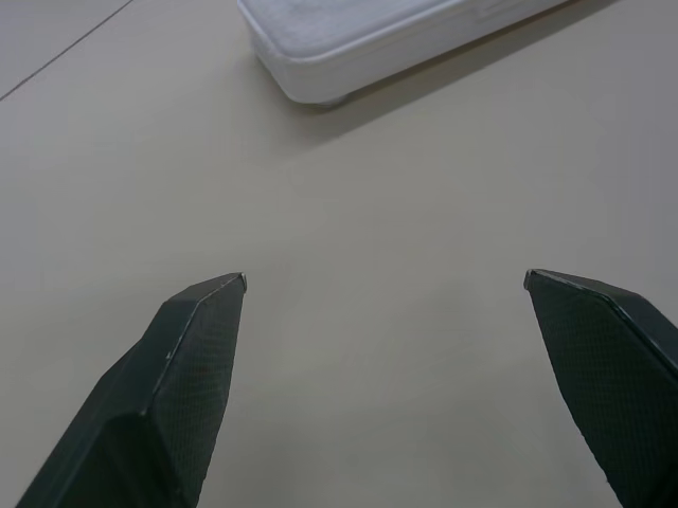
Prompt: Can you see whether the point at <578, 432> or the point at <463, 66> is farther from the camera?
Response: the point at <463, 66>

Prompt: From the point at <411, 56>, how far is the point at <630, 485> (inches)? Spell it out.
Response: six inches

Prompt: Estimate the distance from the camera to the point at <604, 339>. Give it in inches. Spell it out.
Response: three inches

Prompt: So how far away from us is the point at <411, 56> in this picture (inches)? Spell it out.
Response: six inches

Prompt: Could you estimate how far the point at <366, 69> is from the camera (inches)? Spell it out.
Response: six inches

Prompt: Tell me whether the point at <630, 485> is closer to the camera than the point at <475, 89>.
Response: yes

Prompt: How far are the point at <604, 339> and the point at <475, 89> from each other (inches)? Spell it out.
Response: five inches

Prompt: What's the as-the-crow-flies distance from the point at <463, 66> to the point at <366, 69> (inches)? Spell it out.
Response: two inches

